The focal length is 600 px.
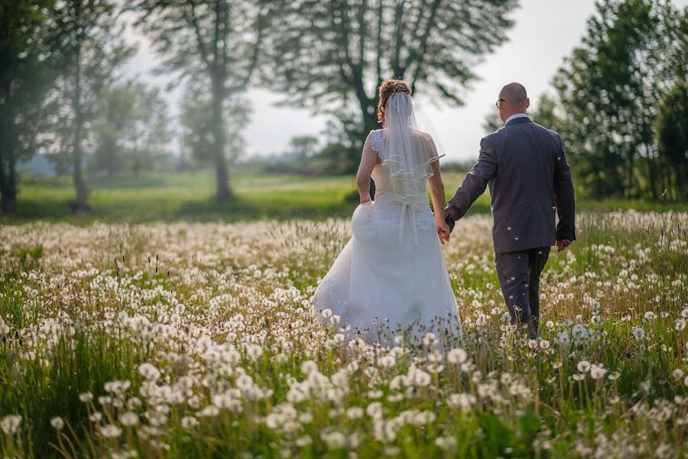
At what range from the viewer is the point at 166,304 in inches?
304

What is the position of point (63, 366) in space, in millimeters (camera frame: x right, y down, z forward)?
(-2077, 1014, 4457)

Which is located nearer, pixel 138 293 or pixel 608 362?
pixel 608 362

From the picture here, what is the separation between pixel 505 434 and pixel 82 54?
33.2 metres

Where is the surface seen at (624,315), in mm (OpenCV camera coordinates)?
(3155, 966, 6770)

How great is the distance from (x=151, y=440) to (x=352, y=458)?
115 centimetres

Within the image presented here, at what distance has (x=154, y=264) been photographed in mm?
10516

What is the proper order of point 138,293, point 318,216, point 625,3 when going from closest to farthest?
point 138,293 < point 318,216 < point 625,3

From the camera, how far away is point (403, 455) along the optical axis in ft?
10.1

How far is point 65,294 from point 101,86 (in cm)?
2864

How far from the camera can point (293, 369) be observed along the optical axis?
14.6 feet

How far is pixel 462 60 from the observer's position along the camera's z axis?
32219 millimetres

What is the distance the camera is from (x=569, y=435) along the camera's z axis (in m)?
3.74

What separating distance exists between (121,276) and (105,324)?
411cm

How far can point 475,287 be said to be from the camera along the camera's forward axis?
891cm

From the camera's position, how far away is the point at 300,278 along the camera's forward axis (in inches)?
366

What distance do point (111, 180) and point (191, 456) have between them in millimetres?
73699

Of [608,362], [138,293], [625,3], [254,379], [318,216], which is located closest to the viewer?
[254,379]

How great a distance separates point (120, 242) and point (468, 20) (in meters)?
24.5

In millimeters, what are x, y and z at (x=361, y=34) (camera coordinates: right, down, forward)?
(887, -10034, 31094)

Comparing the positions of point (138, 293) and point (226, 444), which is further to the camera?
point (138, 293)

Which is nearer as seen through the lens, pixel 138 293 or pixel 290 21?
pixel 138 293

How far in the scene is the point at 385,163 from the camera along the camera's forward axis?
20.8 ft
